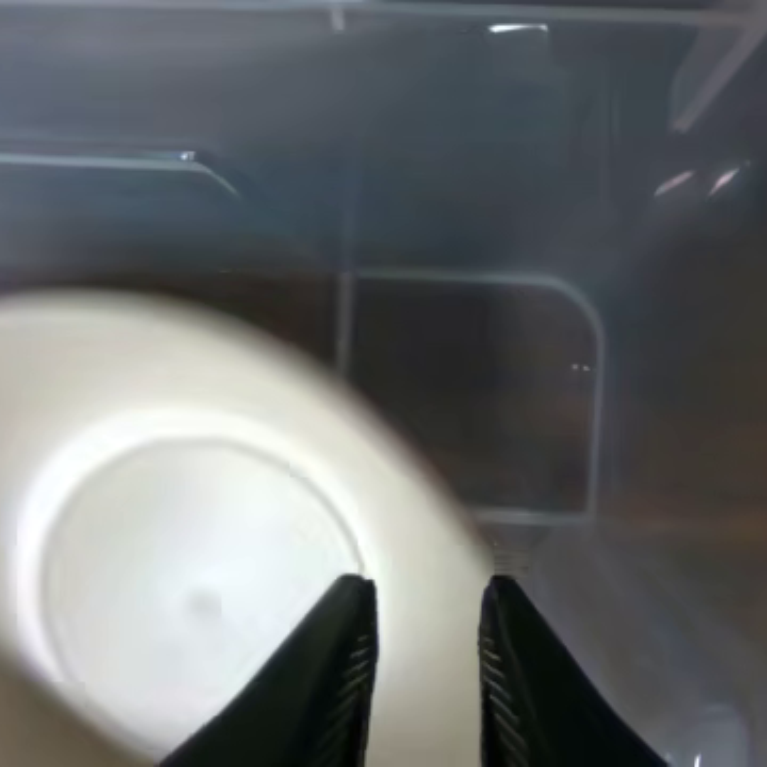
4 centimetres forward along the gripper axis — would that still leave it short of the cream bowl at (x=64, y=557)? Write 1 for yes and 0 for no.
1
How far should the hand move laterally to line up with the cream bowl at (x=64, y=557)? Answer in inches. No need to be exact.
That's 3 inches left.
